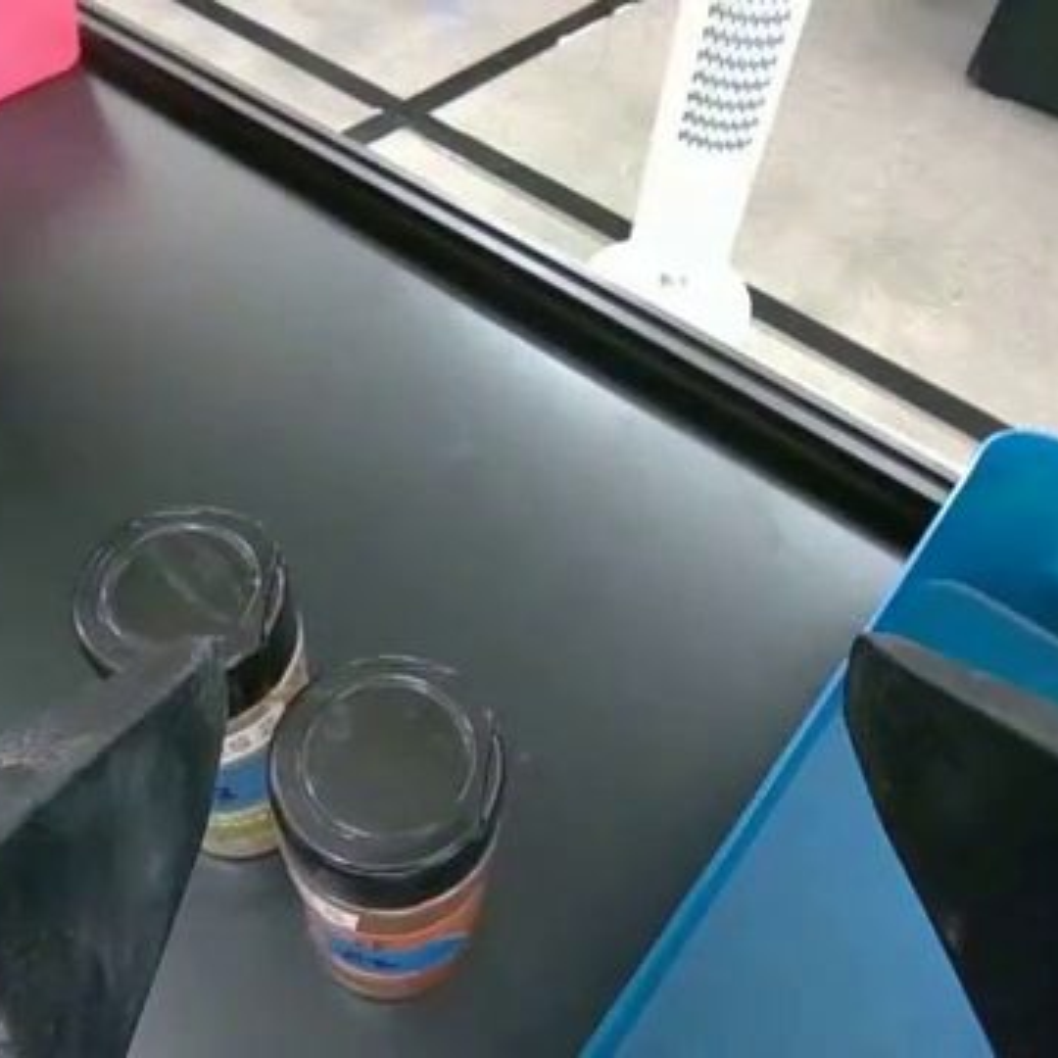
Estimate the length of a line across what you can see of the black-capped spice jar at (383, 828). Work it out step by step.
Real size ≈ 3.8 cm
Opposite edges: (283, 828), (495, 828)
Size in the image = 495 − 283 = 212 px
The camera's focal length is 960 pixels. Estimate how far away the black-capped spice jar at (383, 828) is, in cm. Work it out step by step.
Distance from the camera = focal length × real size ÷ size in the image = 960 × 3.8 ÷ 212 = 17.2 cm
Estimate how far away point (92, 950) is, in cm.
7.6
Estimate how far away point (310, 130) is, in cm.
45.2
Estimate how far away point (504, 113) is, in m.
2.04
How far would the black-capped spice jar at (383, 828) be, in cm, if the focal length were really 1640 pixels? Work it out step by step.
Distance from the camera = focal length × real size ÷ size in the image = 1640 × 3.8 ÷ 212 = 29.4 cm
